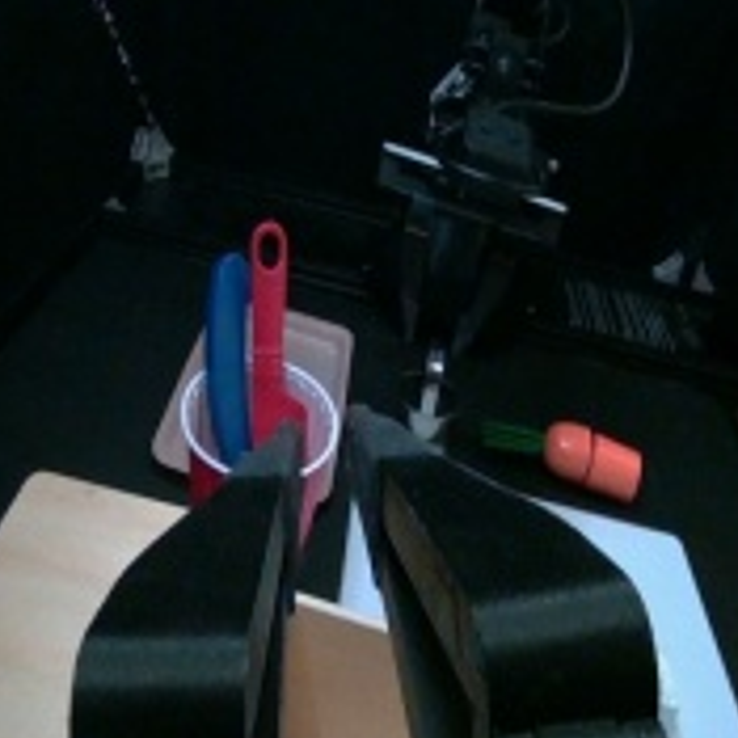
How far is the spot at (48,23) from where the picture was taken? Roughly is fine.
589 mm
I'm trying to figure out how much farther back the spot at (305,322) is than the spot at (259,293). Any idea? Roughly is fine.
253 mm
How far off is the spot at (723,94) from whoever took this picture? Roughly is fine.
795 mm
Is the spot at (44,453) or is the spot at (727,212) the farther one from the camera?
the spot at (727,212)
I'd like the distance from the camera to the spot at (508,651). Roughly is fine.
73 mm
